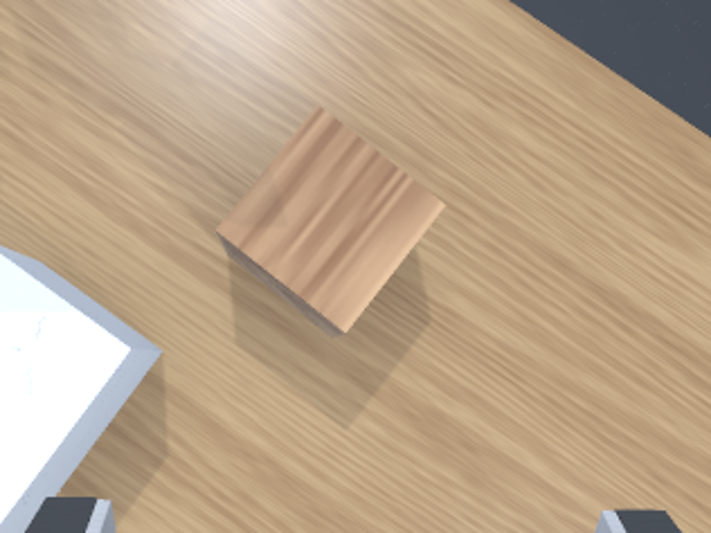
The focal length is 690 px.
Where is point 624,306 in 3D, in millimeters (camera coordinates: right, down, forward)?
(93, 15, 247)

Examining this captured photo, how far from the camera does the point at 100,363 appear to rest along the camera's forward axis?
0.176 metres

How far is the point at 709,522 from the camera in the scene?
24.0cm

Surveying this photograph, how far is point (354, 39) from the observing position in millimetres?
249

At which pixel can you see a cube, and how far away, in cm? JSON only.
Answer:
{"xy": [327, 223], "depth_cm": 19.2}

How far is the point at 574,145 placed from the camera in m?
0.253

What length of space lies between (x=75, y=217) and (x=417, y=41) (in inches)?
5.28

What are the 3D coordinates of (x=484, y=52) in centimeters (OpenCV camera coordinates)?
(4.5, -7.5, 25.4)

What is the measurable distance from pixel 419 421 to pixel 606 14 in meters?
1.085

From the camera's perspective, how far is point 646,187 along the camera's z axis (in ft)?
0.832

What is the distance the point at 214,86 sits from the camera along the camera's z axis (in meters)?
0.241

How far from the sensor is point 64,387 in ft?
0.570

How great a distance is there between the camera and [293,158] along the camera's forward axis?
19.4 centimetres
